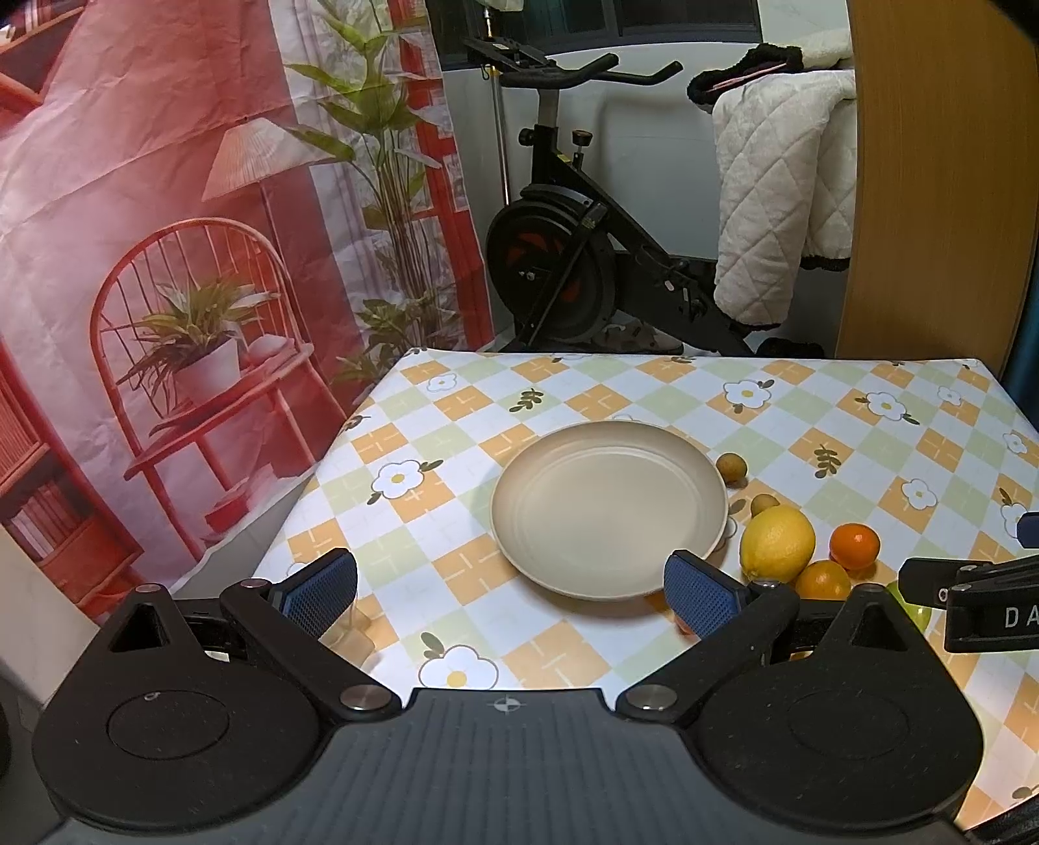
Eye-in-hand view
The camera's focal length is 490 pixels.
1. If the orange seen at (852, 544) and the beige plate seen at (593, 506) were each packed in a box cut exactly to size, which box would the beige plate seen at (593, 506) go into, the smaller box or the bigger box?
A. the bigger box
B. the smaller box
A
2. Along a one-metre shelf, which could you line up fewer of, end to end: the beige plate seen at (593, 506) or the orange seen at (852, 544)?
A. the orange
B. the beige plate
B
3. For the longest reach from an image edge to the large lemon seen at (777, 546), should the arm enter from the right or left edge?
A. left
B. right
A
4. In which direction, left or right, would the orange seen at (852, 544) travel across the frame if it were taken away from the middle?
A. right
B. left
A
